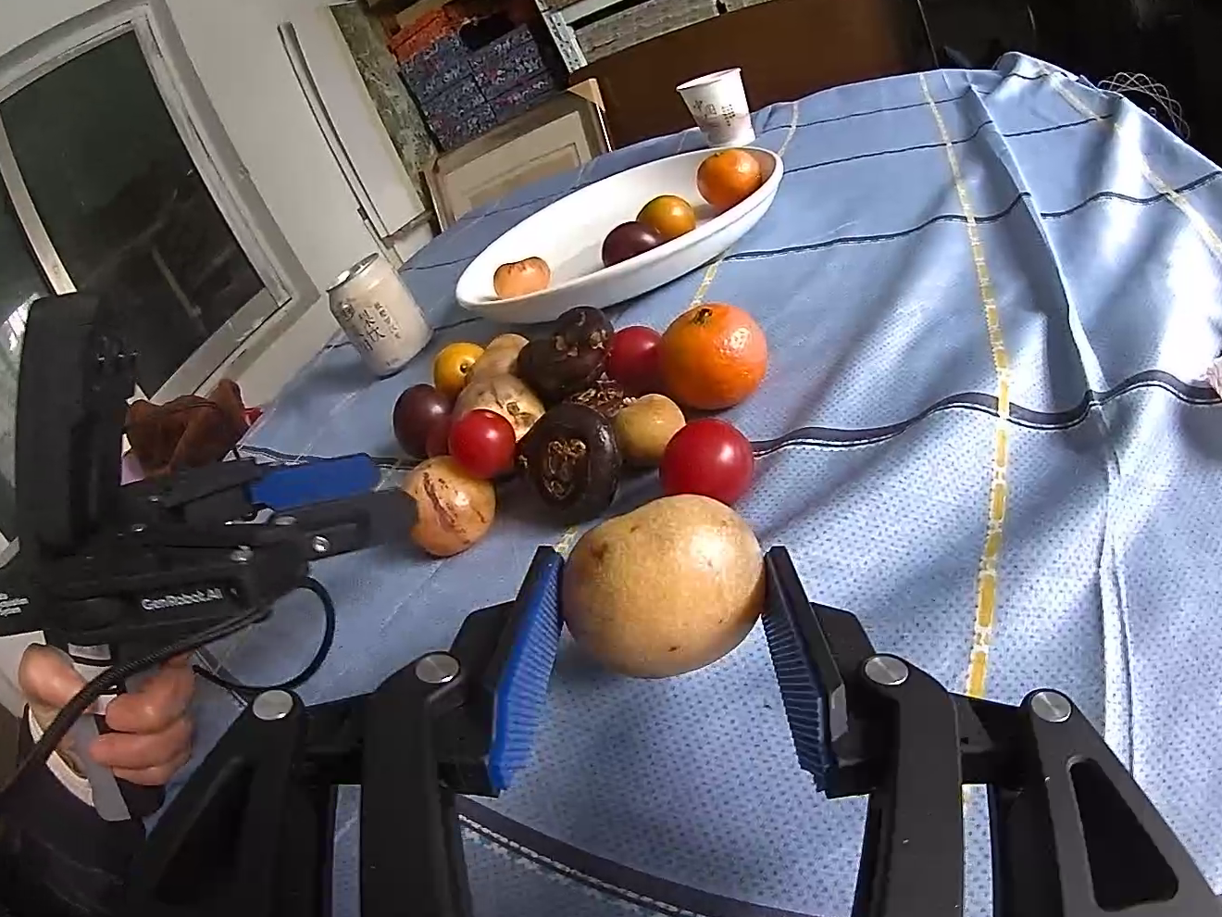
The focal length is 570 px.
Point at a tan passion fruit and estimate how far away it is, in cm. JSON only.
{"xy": [664, 585], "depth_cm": 10.7}
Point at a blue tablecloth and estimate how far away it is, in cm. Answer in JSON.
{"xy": [1078, 361], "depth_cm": 16.9}
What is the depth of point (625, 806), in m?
0.12
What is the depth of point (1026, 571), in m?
0.13
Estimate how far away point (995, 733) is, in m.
0.06
